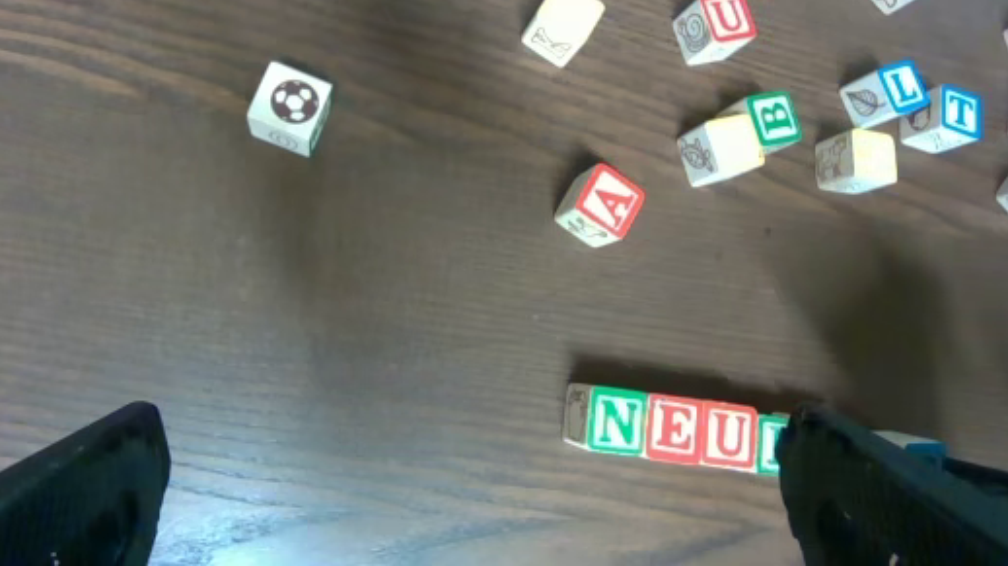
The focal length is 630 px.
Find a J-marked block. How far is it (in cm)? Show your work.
Location: (604, 199)
Edges: (580, 239), (622, 175)
Apparent size = √((622 - 580)² + (239 - 175)²) = 77 px
Real size ≈ 3.9 cm
Depth = focal length · real size / apparent size = 630 · 3.9 / 77 = 31.9 cm
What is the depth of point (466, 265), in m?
0.326
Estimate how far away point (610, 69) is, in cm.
37.0
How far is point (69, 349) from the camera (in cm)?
27.5
